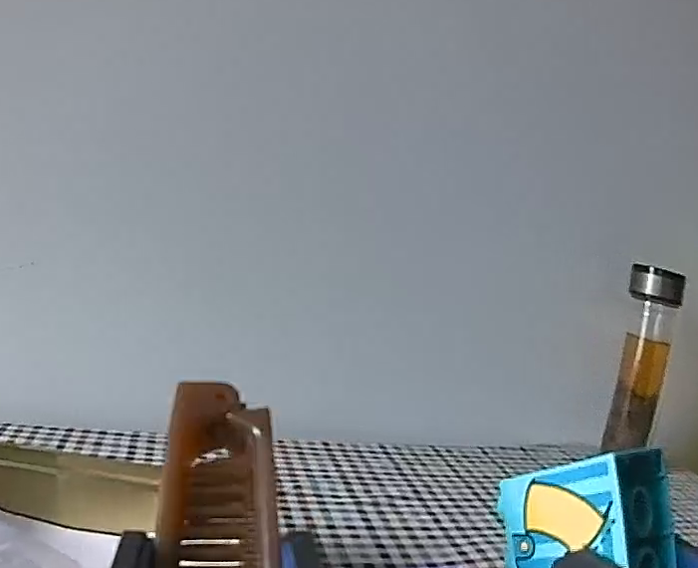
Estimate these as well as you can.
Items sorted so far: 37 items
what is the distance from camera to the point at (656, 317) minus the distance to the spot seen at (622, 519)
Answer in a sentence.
The depth gap between the spot seen at (622, 519) and the farther point at (656, 317) is 41.9 cm.
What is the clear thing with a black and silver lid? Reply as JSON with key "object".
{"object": "bottle"}
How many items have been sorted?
37 items have been sorted so far.
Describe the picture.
A brown ridged plastic object, a bright blue box-like item with a yellow shape on it, and a bottle of amber liquid are seen around a black and white checked cloth in front of a plain grey wall.
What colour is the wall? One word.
Grey
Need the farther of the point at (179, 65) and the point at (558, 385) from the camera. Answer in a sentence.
When the point at (179, 65) and the point at (558, 385) are compared by camera distance, the farther is the point at (558, 385).
